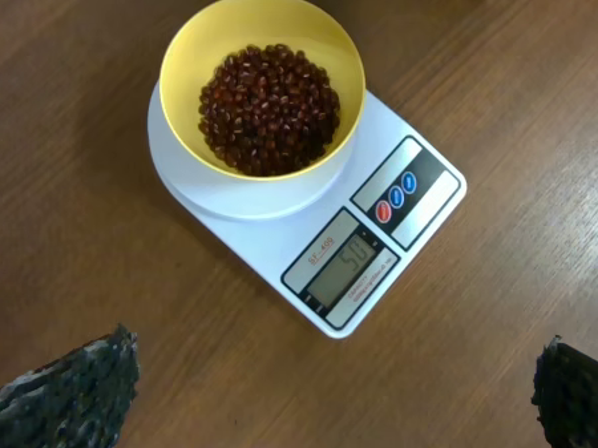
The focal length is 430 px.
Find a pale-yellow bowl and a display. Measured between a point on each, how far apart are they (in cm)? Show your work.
Pale-yellow bowl: at (258, 17), depth ≈ 27.9 cm
Display: at (356, 254), depth ≈ 30.5 cm
Offset in the image plane ≈ 16.9 cm
Depth offset = 30.5 - 27.9 = 2.6 cm
Total distance = √(offset in the image plane² + depth offset²) = √(16.9² + 2.6²) = 17.1 cm
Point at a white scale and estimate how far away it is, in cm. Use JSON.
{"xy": [330, 229], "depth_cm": 30.2}
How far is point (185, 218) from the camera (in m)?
0.319
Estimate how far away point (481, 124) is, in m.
0.351
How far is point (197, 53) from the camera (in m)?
0.272
